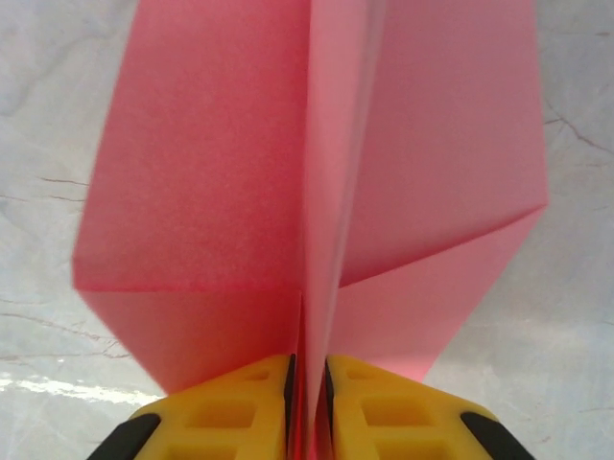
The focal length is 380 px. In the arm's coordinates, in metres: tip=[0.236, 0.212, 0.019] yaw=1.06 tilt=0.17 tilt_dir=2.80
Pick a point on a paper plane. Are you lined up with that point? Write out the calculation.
Paper plane: pixel (317, 192)
Where the gripper would land: (309, 350)
Offset right in the picture ~ 0.002 m
Offset up in the picture ~ 0.044 m
Picture right, in the arm's axes = (cos(yaw), sin(yaw)) = (cos(1.06), sin(1.06)) = (0.489, 0.872)
Picture up, in the arm's axes = (-sin(yaw), cos(yaw)) = (-0.872, 0.489)
Move = offset right * picture right + offset up * picture up = 0.002 * (0.489, 0.872) + 0.044 * (-0.872, 0.489) = (-0.037, 0.023) m
Goal = tip + move = (0.236, 0.212) + (-0.037, 0.023) = (0.199, 0.235) m
Distance to move = sqrt((-0.037)**2 + 0.023**2) = 0.044 m
Lined up (within 0.02 m)? 0.044 >= 0.02, so no
